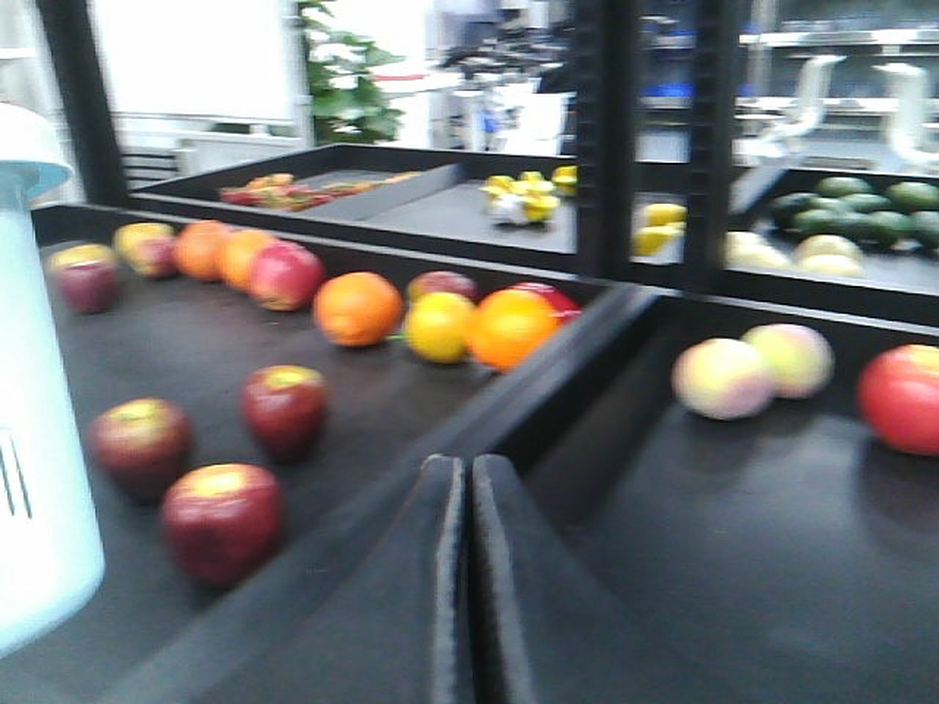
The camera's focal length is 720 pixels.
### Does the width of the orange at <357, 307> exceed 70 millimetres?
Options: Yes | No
Yes

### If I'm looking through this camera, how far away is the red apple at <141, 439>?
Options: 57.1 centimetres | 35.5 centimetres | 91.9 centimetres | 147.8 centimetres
57.1 centimetres

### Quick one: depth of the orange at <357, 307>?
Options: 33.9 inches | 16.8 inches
33.9 inches

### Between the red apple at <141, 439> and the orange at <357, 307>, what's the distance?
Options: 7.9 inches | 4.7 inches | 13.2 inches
13.2 inches

